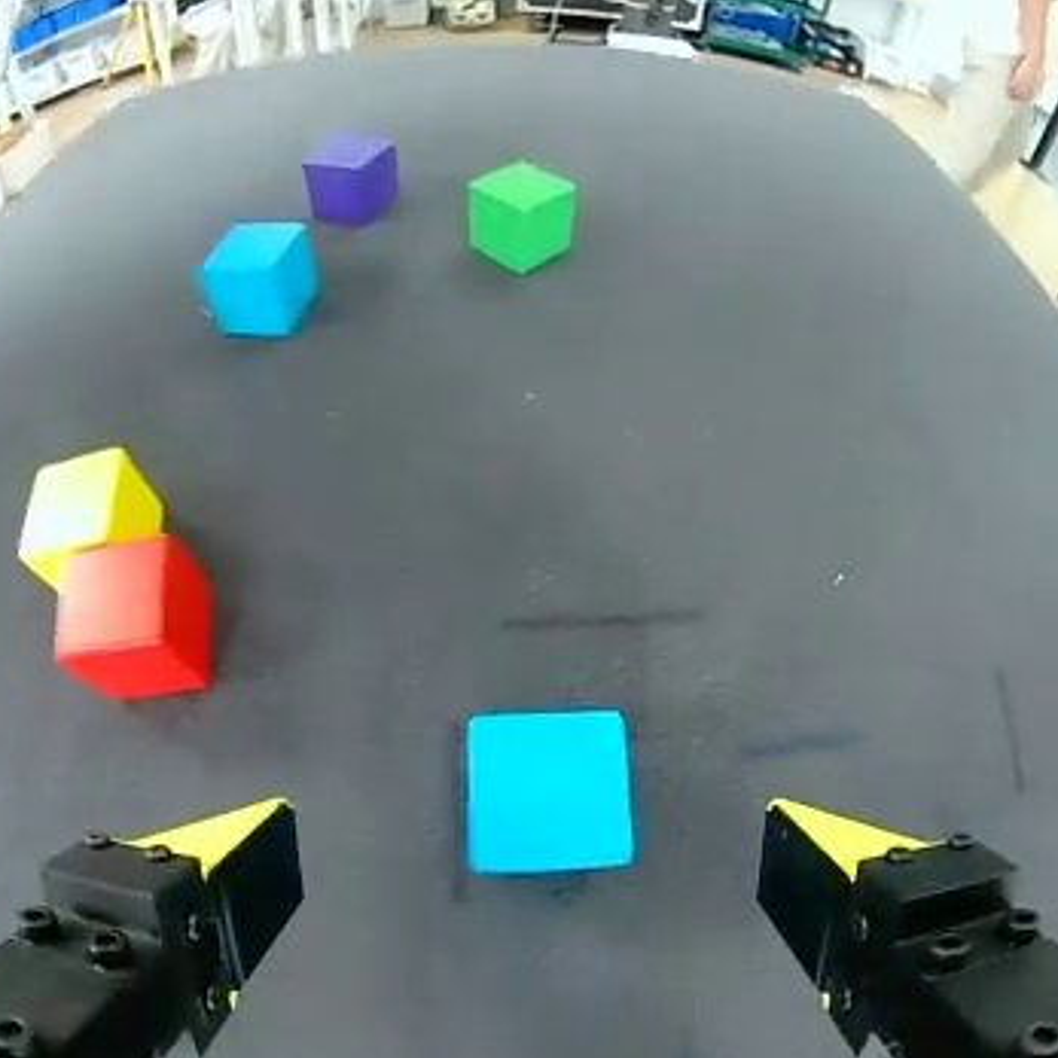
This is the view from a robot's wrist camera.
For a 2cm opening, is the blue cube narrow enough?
no
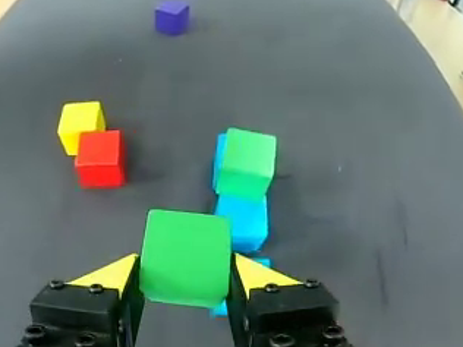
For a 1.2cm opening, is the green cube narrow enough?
no
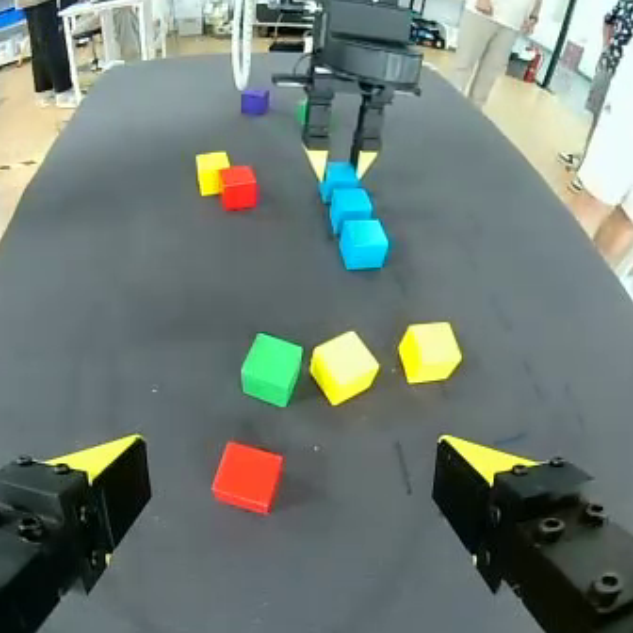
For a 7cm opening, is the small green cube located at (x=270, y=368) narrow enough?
yes
